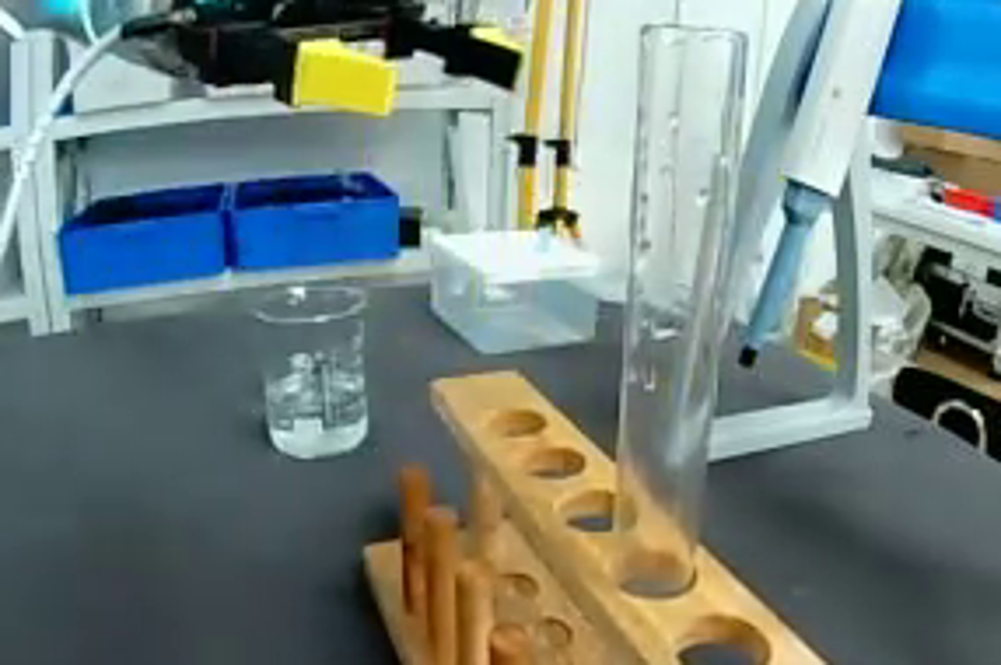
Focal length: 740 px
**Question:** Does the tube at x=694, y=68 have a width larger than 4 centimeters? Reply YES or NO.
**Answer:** NO

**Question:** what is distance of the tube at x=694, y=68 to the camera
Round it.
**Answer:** 12 centimeters

